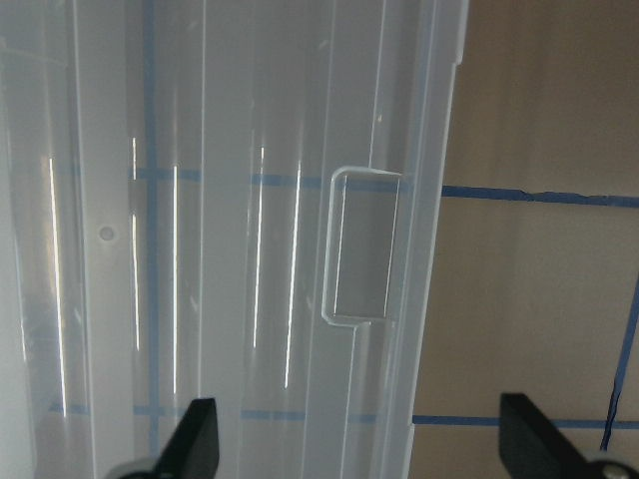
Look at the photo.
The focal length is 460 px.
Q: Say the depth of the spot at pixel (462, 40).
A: Around 21.8 centimeters.
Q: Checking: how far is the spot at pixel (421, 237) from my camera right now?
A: Around 23.7 centimeters.
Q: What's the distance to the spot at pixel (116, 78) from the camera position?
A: Around 39.4 centimeters.
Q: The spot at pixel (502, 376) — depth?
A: Around 47.2 centimeters.
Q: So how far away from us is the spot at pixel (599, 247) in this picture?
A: Around 44.4 centimeters.
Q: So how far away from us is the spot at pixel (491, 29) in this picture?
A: Around 39.7 centimeters.
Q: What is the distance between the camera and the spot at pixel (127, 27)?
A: Around 38.7 centimeters.
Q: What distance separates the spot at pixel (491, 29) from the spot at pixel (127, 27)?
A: Around 31.0 centimeters.
